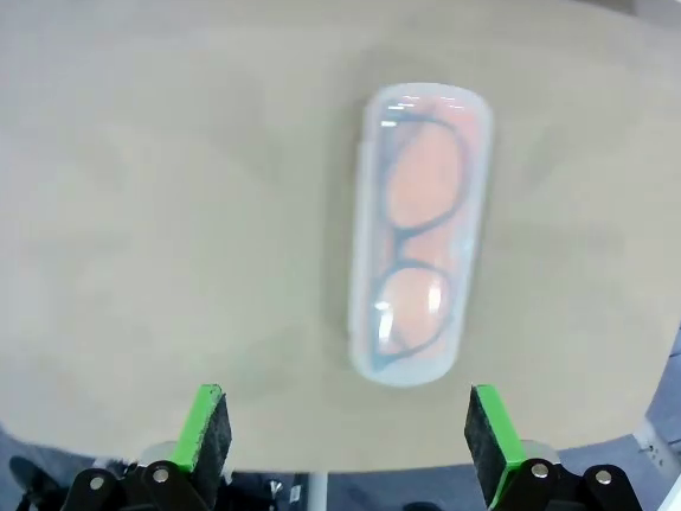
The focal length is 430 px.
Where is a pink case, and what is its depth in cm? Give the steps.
Location: (411, 230)
Edges: (352, 228), (477, 241)
Size in pixels = √((477 - 352)² + (241 - 228)²) = 126 px
Physical size ≈ 7.2 cm
Distance from the camera = focal length × physical size / size in pixels = 430 × 7.2 / 126 = 24.6 cm
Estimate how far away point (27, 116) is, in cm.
18.7
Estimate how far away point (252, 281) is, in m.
0.241
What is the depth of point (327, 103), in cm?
20.6
